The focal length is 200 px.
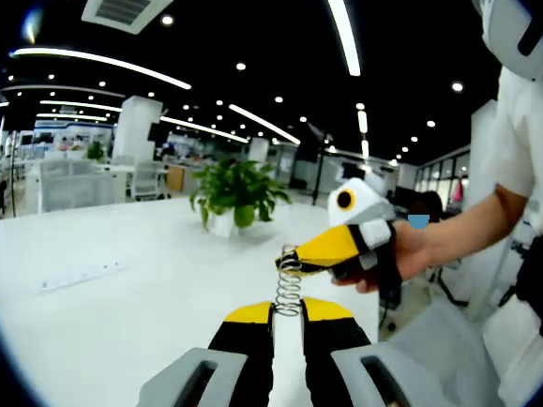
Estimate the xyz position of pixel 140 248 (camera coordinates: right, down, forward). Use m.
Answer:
(-0.396, 0.132, 0.492)

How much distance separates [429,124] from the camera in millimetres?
3089

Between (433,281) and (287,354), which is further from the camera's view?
(433,281)

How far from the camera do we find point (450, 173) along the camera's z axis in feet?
11.134

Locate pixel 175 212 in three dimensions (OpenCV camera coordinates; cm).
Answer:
(-47.8, 4.2, 91.3)

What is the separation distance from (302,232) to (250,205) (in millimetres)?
389

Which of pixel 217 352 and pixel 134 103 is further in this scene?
pixel 134 103

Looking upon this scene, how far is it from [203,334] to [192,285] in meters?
0.151

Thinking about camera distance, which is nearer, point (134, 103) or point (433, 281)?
point (433, 281)

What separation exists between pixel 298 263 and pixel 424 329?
294mm

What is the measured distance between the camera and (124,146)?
3.950 meters

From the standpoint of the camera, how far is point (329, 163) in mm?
5287

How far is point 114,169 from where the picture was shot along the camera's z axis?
217.7cm

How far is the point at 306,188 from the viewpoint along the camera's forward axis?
17.750 ft

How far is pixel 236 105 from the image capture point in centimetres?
496.8

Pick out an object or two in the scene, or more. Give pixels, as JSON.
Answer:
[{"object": "spring", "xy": [287, 287]}]

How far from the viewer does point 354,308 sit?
0.405 m

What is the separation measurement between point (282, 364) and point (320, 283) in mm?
303
